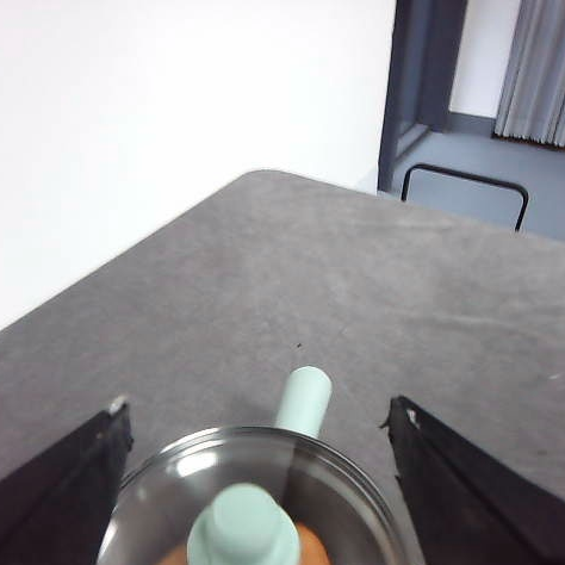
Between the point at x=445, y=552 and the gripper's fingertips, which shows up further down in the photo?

the point at x=445, y=552

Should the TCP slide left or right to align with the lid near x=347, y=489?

right

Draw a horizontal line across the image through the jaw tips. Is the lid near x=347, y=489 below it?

yes

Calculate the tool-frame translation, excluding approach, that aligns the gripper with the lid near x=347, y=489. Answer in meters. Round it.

0.04 to the right; 0.12 down

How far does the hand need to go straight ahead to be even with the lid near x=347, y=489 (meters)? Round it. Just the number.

0.12

